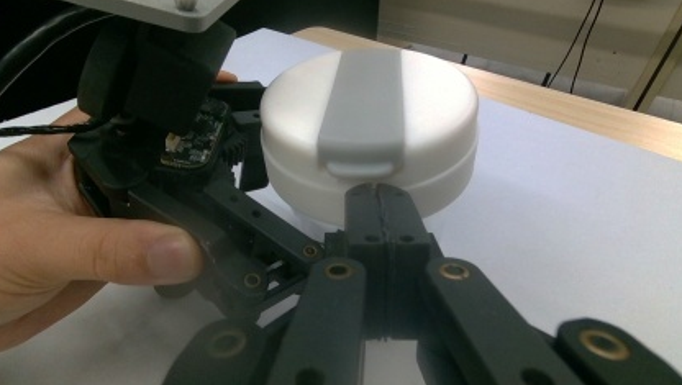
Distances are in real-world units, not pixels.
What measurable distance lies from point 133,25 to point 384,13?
1.62m

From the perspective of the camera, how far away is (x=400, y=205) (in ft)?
0.28

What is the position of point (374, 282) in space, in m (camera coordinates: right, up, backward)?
(0.007, -0.020, -0.079)

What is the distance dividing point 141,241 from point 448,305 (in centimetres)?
8.6

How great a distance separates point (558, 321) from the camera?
17.8 centimetres

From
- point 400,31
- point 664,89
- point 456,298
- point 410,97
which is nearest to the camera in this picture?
point 456,298

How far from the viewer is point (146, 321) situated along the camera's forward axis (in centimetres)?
19.2

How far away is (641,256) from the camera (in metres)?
0.20

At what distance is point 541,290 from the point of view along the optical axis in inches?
7.52

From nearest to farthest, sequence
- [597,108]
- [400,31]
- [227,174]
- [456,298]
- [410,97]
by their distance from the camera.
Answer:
[456,298], [410,97], [227,174], [597,108], [400,31]

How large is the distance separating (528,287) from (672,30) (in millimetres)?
1319

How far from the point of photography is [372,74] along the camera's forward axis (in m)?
0.12

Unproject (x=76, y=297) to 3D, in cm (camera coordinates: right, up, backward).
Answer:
(-10.8, -4.3, -14.4)

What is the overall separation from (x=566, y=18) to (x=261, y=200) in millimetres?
1335

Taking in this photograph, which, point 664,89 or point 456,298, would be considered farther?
point 664,89

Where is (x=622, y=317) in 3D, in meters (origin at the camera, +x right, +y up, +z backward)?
(0.142, -0.063, -0.178)

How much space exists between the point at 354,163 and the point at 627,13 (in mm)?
1415

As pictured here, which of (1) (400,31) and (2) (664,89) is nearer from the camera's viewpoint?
(2) (664,89)

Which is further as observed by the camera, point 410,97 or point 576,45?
point 576,45

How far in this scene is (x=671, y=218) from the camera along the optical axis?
0.22 meters

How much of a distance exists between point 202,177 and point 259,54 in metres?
0.38

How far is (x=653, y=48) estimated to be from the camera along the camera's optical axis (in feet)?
3.57

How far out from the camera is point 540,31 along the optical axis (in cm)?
122.2
